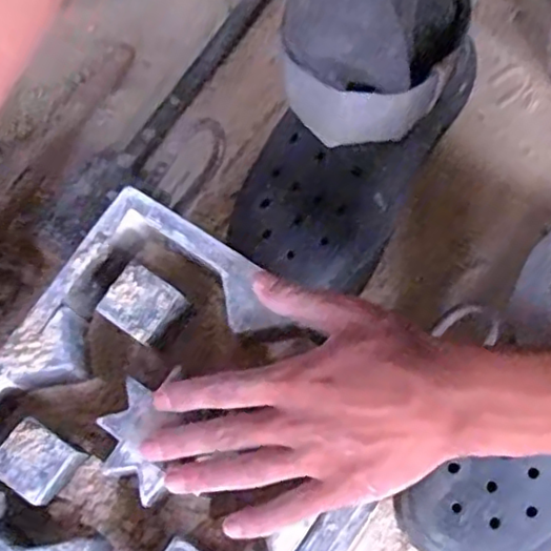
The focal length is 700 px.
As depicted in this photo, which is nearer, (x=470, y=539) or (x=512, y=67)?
(x=470, y=539)

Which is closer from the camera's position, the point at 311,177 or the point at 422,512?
the point at 422,512

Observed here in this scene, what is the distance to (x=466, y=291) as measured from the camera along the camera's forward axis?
539 millimetres

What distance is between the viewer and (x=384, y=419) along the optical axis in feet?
1.16

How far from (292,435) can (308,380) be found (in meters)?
0.03

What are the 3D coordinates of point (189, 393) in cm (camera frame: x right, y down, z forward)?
(-4.7, 6.6, 38.1)

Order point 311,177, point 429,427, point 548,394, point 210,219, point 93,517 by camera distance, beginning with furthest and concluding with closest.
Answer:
1. point 210,219
2. point 311,177
3. point 93,517
4. point 429,427
5. point 548,394

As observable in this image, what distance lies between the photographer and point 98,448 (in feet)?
1.40

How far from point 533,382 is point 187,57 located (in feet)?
1.51

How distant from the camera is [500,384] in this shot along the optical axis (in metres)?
0.33

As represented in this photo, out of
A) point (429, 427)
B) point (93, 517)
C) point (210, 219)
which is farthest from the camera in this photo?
point (210, 219)

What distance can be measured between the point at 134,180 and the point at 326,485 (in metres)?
0.33

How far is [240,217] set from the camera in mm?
517

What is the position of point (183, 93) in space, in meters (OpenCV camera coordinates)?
(-0.081, -0.159, 0.630)

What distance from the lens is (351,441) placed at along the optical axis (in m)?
0.36

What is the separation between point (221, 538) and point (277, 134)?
29.4 cm

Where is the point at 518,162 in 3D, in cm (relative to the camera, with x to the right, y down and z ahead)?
(19.3, -8.8, 57.1)

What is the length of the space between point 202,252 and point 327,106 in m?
0.12

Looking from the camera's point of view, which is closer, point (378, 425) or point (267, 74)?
point (378, 425)

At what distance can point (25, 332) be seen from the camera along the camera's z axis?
1.375 ft

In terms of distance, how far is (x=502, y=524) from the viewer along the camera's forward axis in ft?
1.41

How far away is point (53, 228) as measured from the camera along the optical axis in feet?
1.92

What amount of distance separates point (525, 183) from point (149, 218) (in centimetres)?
30.4
